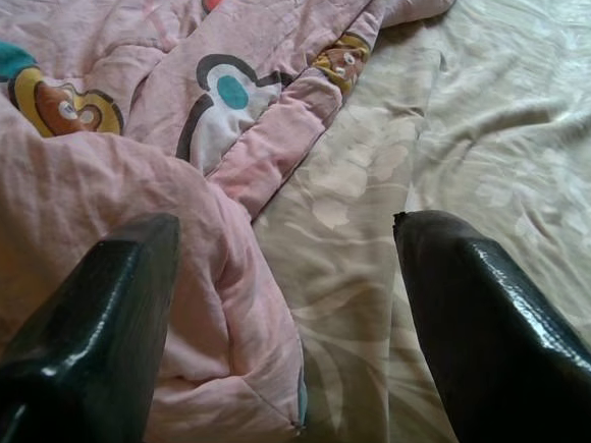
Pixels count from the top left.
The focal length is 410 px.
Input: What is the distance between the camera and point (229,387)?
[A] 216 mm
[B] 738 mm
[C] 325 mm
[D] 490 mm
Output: [A] 216 mm
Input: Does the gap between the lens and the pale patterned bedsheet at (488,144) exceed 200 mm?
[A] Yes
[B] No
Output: [A] Yes
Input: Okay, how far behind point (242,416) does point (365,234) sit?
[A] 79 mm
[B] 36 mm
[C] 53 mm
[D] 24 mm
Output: [A] 79 mm
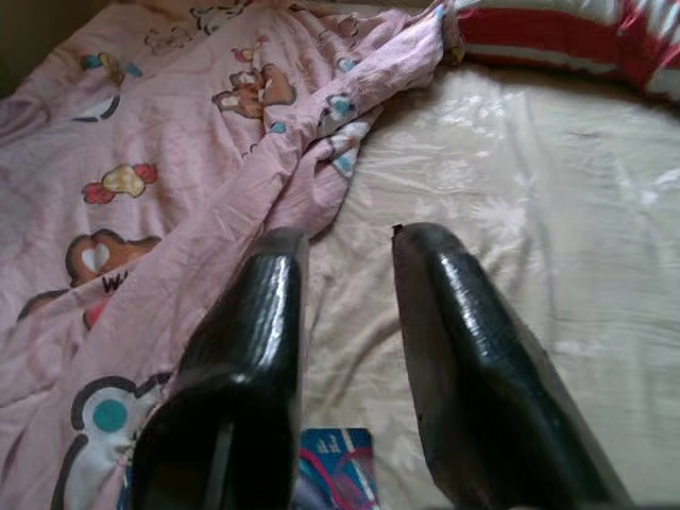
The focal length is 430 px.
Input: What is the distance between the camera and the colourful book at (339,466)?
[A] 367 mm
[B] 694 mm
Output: [A] 367 mm
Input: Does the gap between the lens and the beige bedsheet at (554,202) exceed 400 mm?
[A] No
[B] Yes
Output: [B] Yes
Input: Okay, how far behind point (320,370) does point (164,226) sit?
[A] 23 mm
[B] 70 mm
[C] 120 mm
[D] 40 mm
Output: [C] 120 mm
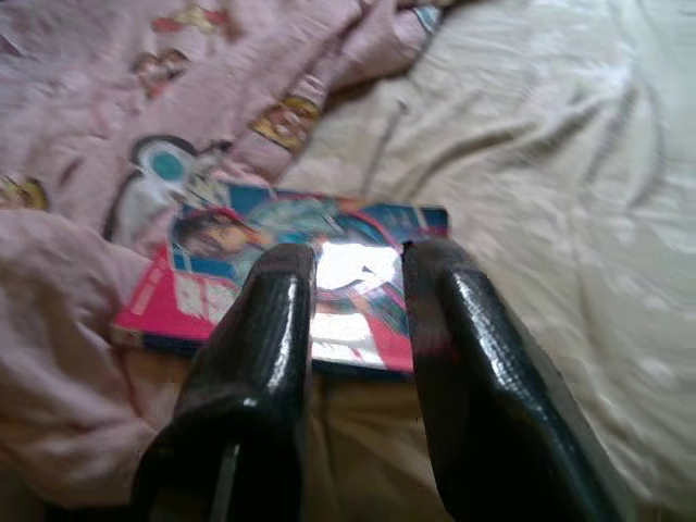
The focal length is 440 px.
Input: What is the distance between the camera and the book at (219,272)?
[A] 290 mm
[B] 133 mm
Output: [A] 290 mm
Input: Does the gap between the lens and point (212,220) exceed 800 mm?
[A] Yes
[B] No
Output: [B] No
